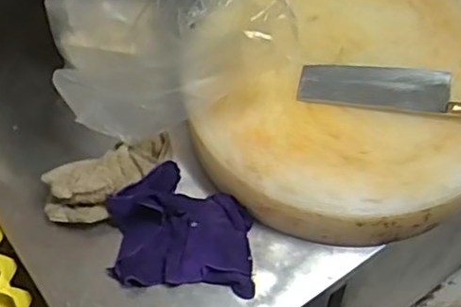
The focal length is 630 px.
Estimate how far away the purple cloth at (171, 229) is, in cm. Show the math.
Opposite edges: (111, 220), (253, 221)
Actual size: about 18.6 cm
Apparent size = sqrt((253 - 111)^2 + (221 - 220)^2) = 142 px
Depth = focal length * actual size / apparent size = 630 * 18.6 / 142 = 82.5 cm
